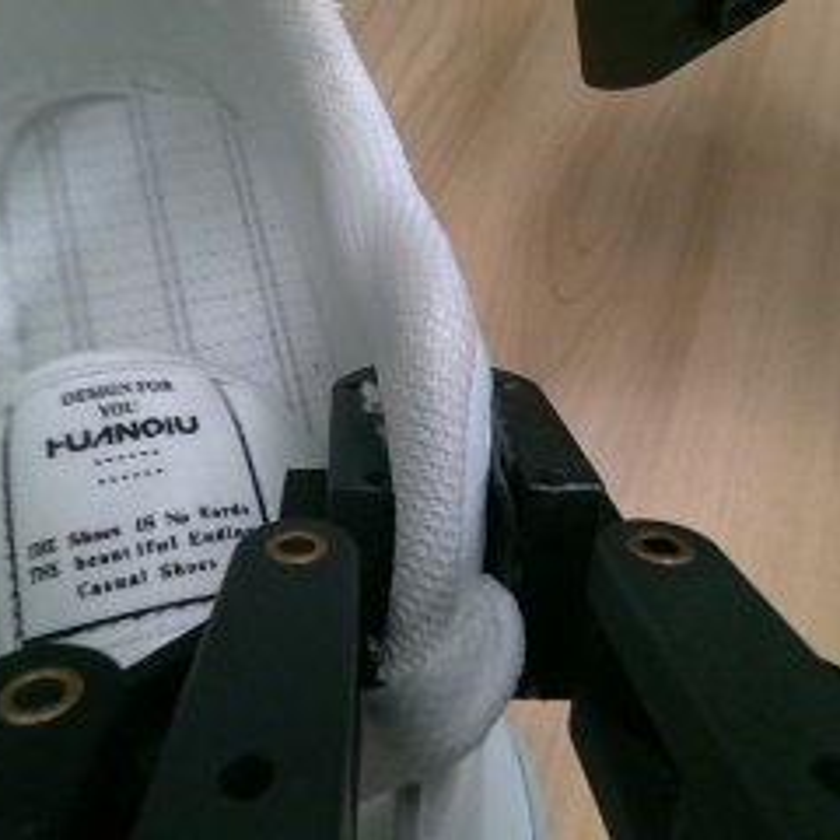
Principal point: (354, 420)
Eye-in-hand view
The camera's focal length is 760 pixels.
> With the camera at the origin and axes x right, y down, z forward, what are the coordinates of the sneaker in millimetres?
(-47, -35, 144)
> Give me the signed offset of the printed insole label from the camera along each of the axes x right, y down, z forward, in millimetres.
(-31, 9, 109)
